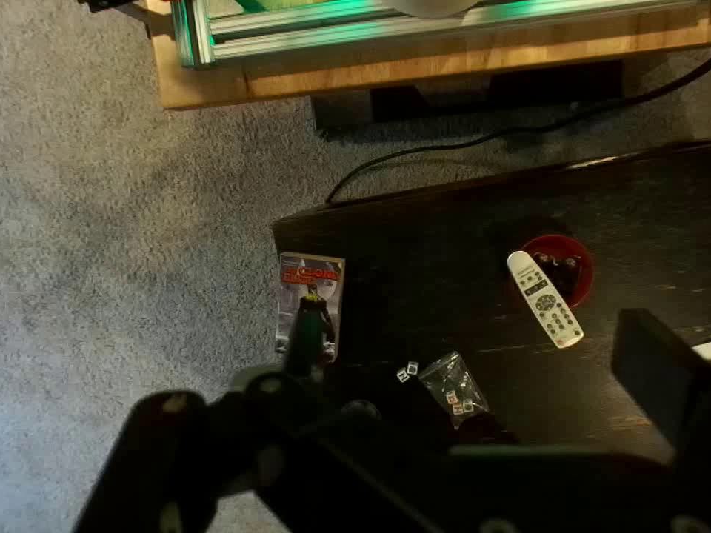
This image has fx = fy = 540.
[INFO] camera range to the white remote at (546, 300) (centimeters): 77.5
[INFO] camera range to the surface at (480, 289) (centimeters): 87.2
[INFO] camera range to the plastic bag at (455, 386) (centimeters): 91.5
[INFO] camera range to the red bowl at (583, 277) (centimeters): 78.4
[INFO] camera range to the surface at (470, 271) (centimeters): 86.9
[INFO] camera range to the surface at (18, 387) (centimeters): 162.1
